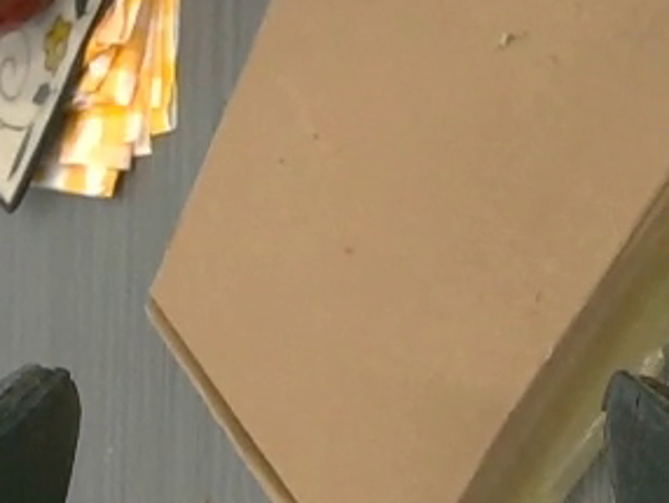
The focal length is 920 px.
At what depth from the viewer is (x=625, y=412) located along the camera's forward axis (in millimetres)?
138

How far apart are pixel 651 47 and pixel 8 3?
1.265 feet

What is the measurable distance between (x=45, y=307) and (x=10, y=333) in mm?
49

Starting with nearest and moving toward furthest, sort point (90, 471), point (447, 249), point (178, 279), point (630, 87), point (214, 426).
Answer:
point (630, 87) < point (447, 249) < point (178, 279) < point (214, 426) < point (90, 471)

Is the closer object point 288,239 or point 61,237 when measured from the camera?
point 288,239

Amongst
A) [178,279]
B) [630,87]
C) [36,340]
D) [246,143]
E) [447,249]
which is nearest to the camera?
[630,87]

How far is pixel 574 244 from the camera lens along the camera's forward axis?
0.258 metres

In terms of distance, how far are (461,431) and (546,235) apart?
0.066 metres

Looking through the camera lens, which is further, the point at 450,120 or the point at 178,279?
the point at 178,279

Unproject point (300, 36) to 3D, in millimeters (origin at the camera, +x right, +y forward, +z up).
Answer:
(-12, 343, 79)

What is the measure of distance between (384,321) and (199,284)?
10.3 cm

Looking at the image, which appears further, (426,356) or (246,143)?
(246,143)

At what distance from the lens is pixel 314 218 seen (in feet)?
1.090

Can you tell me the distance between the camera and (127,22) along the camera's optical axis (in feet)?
1.605

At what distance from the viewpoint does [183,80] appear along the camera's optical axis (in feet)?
1.613

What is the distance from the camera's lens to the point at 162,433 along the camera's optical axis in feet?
1.620

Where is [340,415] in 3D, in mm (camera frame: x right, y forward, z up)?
(2, 315, -56)

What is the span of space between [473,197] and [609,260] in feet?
0.166

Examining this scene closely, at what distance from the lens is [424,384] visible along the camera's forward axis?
291 millimetres

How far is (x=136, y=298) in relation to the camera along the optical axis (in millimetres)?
515

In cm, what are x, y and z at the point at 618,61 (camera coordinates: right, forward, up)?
(7.8, 25.0, 5.2)

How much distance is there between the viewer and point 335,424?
316 millimetres

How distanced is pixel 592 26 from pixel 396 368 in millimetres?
122
